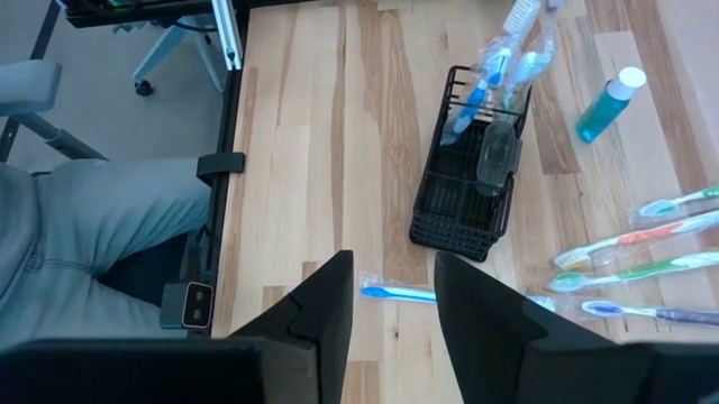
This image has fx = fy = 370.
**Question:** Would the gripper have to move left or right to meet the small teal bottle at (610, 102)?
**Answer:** right

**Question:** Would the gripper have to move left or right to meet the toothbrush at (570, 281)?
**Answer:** right

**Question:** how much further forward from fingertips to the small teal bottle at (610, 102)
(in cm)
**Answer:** roughly 26.2 cm

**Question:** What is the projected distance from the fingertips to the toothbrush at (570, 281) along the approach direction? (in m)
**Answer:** roughly 0.208 m

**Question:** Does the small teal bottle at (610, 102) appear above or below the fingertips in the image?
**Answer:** above

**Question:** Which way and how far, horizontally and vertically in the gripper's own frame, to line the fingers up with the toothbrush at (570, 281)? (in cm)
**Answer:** 19.4 cm right, 13.9 cm down

